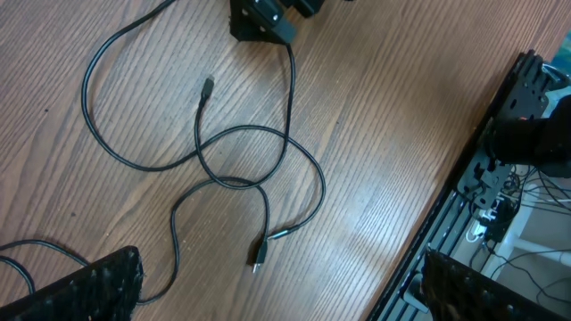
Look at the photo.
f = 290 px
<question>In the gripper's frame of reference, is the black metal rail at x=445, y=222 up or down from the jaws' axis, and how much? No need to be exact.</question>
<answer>Down 20 centimetres.</answer>
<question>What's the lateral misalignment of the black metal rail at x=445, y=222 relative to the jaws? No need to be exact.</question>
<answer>Right 23 centimetres.</answer>
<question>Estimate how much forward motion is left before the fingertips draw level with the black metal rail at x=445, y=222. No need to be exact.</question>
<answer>Around 27 centimetres.</answer>
